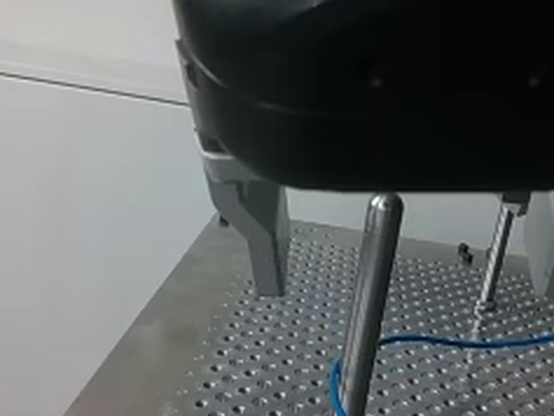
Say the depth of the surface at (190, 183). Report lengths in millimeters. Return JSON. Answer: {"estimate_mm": 1212}
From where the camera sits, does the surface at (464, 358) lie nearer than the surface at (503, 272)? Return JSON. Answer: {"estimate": true}
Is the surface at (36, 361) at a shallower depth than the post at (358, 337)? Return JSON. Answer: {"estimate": false}
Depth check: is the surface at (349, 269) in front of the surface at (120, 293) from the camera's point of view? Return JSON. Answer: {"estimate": true}
